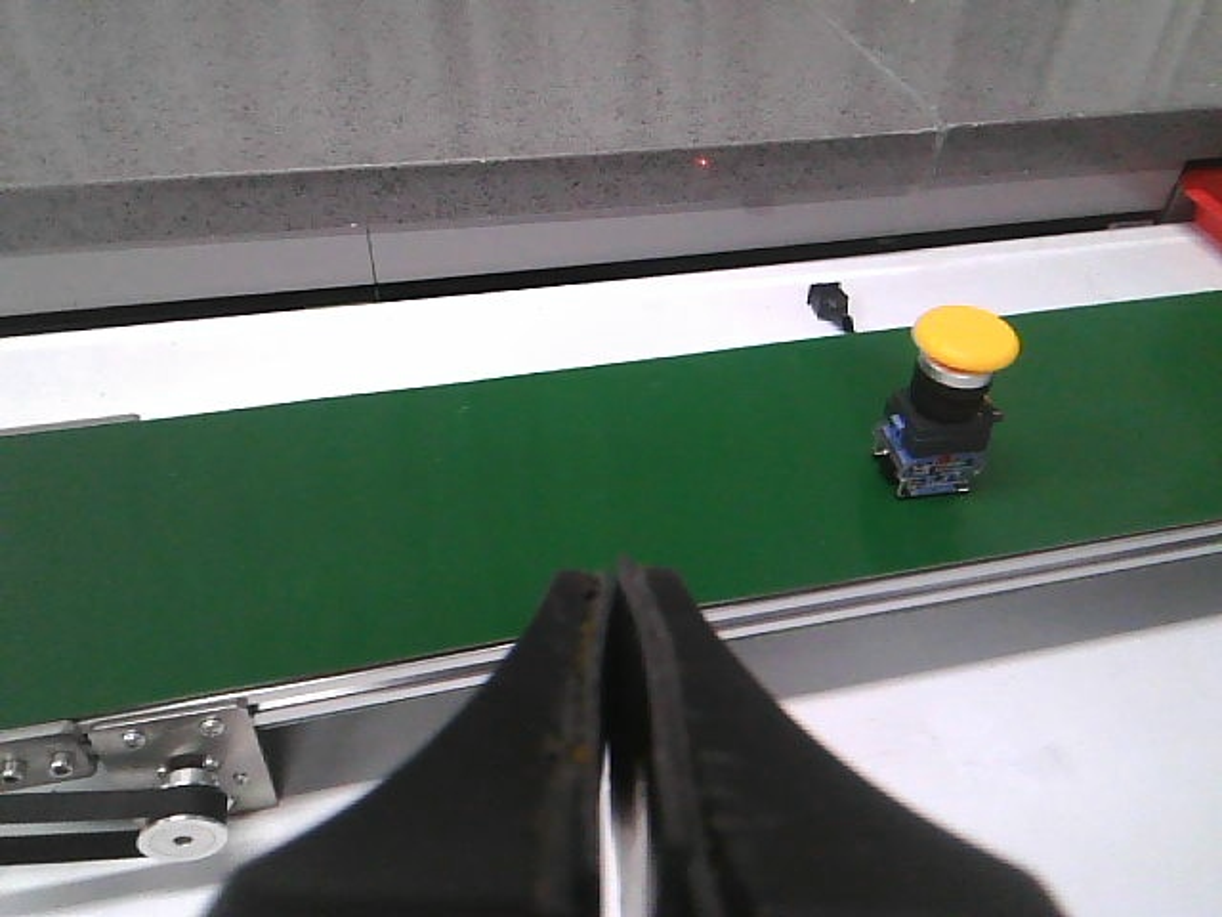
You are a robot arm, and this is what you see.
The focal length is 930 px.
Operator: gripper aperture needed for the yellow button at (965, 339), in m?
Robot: Edge to edge, the yellow button at (965, 339) spans 0.038 m.
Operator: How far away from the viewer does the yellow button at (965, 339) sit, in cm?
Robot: In camera coordinates, the yellow button at (965, 339) has a depth of 35.4 cm.
